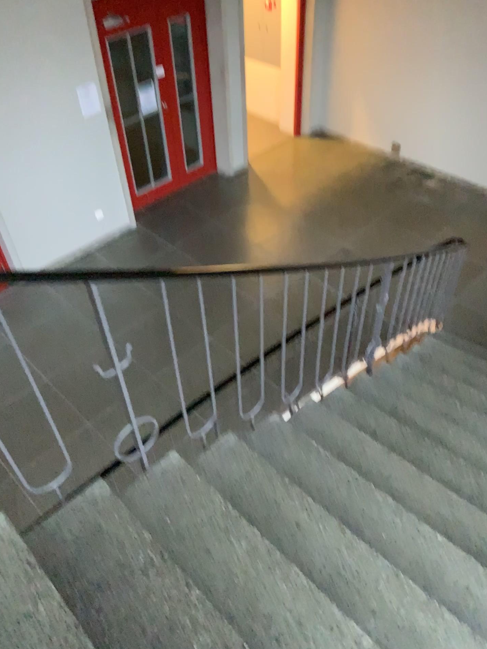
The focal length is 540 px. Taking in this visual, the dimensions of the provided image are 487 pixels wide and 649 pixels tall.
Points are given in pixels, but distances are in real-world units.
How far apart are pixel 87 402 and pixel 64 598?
3.11m

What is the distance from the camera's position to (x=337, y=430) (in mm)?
2751

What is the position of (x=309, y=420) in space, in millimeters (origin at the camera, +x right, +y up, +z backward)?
(339, -491, -2797)

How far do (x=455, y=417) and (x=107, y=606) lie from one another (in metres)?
2.43

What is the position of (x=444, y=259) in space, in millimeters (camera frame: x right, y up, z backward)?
(1556, 505, -4198)

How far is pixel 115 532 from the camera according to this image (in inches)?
66.1

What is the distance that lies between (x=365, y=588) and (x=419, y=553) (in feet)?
1.17

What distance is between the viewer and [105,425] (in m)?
4.46

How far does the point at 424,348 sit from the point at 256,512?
268 cm

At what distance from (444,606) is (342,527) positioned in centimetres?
43

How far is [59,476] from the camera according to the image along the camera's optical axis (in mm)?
4130

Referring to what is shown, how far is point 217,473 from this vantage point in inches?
86.0

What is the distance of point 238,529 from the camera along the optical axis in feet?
6.09

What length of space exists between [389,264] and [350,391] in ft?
2.58

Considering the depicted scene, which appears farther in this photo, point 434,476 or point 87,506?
point 434,476

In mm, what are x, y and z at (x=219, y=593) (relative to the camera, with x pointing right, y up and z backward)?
(-72, -828, -1680)

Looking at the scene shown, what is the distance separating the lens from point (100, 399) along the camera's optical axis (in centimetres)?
464

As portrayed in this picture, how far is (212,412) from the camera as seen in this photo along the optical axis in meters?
2.26

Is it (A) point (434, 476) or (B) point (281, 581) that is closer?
(B) point (281, 581)

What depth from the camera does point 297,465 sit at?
2380 mm
